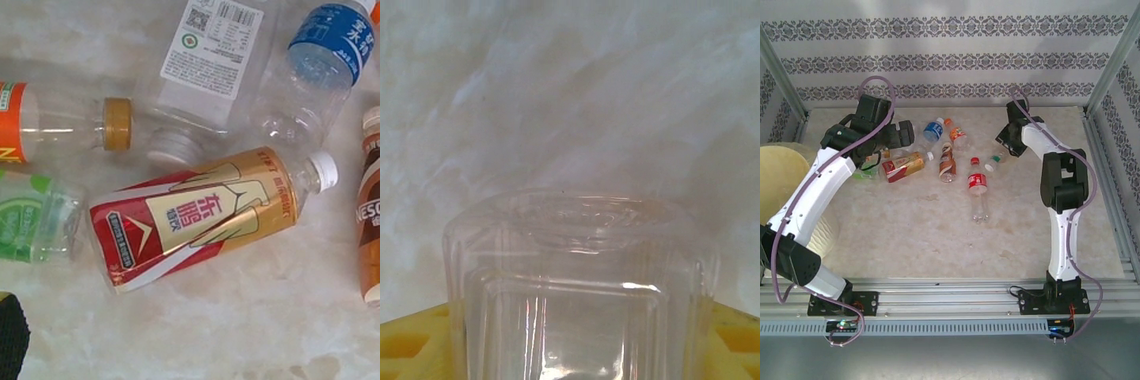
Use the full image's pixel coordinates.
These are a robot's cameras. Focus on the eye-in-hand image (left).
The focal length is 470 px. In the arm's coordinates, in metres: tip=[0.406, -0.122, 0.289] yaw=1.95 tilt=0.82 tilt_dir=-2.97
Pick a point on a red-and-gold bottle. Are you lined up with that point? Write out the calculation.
Red-and-gold bottle: at (205, 214)
Where the gripper would land if lowered vertically: (170, 315)
Gap right in the picture ≈ 0.015 m
Gap up in the picture ≈ 0.064 m
Picture right, in the arm's axes = (cos(yaw), sin(yaw)) = (cos(1.95), sin(1.95)) = (-0.370, 0.929)
Picture up, in the arm's axes = (-sin(yaw), cos(yaw)) = (-0.929, -0.370)
Move = gap right * picture right + gap up * picture up = 0.015 * (-0.370, 0.929) + 0.064 * (-0.929, -0.370) = (-0.065, -0.010) m
Goal = tip + move = (0.406, -0.122) + (-0.065, -0.010) = (0.341, -0.132) m
Distance to move = sqrt((-0.065)^2 + (-0.010)^2) = 0.066 m
Lined up (within 0.02 m)? 0.066 >= 0.02, so no
